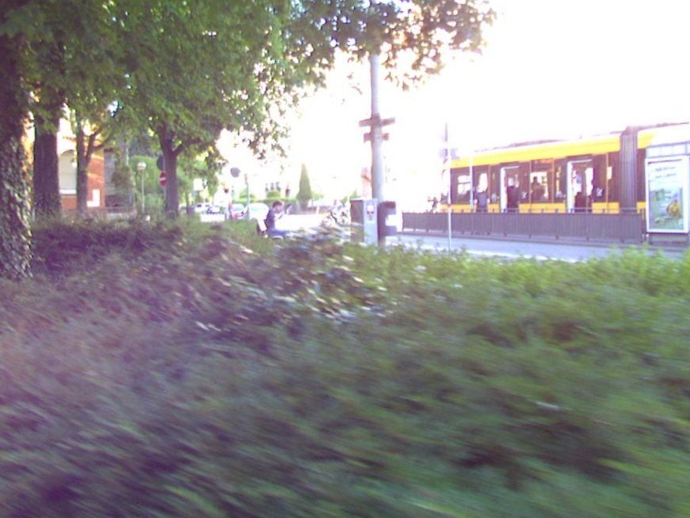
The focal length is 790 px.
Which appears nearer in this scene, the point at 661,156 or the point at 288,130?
the point at 661,156

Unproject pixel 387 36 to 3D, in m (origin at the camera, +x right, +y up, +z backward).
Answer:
(0.56, 2.95, -10.73)

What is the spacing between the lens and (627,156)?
25534 mm

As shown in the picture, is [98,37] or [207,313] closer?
[207,313]

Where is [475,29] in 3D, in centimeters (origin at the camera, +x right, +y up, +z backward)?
(167, 289, -1032)

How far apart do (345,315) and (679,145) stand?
17714 millimetres

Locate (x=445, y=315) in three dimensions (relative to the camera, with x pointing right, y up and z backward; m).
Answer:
(0.55, -0.31, -4.56)

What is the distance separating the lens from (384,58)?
12862 mm

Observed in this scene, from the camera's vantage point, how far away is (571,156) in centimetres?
2796

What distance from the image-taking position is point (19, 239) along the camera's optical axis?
8.57m

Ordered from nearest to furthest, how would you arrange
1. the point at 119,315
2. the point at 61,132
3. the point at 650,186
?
the point at 119,315 → the point at 61,132 → the point at 650,186

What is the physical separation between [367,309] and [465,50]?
5960mm

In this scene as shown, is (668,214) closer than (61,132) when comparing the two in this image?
No

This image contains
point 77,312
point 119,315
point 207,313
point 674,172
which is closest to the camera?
point 77,312

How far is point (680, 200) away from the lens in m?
20.7

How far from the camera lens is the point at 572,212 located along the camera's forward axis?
28222 mm

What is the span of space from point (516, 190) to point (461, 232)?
13.8 ft

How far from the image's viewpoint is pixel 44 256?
1104cm

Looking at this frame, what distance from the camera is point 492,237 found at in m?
29.3

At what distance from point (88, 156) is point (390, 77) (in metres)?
31.3

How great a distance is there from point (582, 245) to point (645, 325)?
66.2 ft

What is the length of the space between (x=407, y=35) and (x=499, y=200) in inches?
859

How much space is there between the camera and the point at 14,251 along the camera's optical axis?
28.0ft
